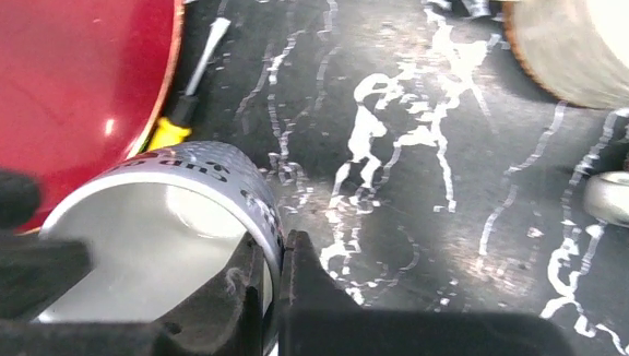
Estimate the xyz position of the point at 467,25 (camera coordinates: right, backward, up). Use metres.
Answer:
(0.084, -0.262, 0.083)

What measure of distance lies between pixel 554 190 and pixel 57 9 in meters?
0.315

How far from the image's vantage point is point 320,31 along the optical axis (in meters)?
0.273

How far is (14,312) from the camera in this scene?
11.3 cm

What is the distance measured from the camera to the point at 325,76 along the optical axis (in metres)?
0.276

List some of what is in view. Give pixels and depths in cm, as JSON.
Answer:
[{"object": "pale grey mug", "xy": [166, 214], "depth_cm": 17.7}, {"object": "red tray", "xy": [1, 28], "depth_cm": 29.5}]

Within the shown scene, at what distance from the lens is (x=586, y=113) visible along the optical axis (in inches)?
10.28

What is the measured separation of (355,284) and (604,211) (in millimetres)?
143

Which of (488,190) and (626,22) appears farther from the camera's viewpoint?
(488,190)

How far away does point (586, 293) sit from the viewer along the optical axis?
276mm

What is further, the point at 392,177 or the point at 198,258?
the point at 392,177

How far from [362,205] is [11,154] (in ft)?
0.766

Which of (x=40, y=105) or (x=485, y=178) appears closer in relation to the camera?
(x=485, y=178)

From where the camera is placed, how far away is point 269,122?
0.936 feet

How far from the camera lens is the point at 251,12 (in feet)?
0.905

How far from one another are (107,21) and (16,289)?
0.727 feet

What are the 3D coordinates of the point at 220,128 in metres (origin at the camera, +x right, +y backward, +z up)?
(-0.058, -0.290, 0.030)

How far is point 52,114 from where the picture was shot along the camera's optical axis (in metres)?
0.299
